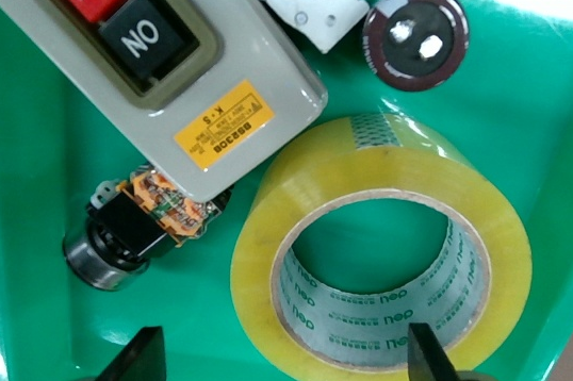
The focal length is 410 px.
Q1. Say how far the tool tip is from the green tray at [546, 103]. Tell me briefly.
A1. 0.144m, roughly.

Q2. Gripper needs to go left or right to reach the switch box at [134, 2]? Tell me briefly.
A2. From what I can see, left.

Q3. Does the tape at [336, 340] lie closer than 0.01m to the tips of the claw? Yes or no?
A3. no

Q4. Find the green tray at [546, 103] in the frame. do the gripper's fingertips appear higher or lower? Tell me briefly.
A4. The gripper's fingertips are lower in the frame.

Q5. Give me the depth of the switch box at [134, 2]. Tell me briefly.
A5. About 0.111m.

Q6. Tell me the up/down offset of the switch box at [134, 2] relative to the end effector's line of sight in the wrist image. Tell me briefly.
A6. It's 0.114m up.

